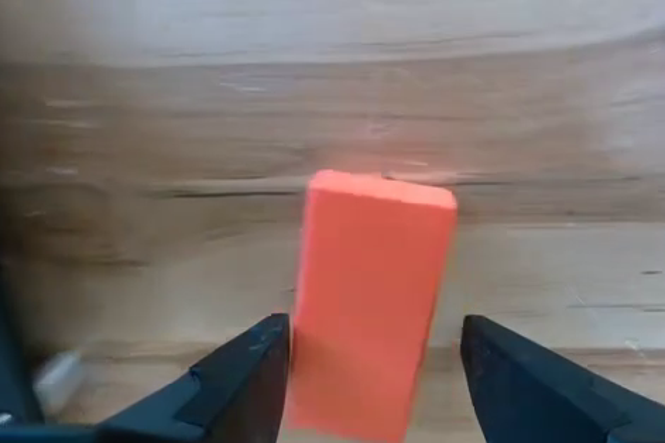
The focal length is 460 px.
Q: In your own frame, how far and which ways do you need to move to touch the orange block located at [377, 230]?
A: Left 3 millimetres; up 28 millimetres; back 6 millimetres
